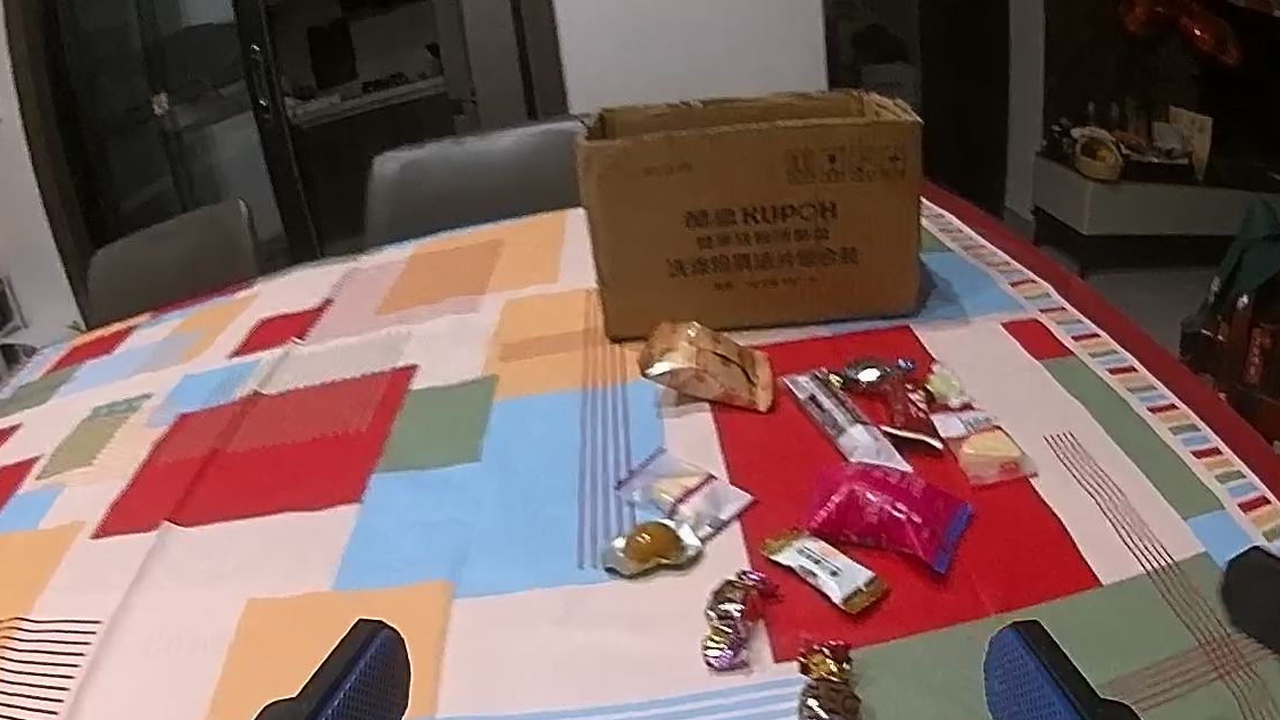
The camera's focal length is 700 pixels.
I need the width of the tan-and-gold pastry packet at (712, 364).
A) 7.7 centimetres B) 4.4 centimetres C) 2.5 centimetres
B)
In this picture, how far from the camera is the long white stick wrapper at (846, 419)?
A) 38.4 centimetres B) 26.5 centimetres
A)
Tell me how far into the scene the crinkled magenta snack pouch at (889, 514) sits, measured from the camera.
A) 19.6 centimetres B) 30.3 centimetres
B)
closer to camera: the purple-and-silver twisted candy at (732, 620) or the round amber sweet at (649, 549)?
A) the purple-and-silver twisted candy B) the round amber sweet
A)
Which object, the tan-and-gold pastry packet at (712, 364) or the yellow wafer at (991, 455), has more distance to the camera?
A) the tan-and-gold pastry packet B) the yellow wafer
A)
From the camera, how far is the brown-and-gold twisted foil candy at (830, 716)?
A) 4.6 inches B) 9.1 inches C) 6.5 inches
B)
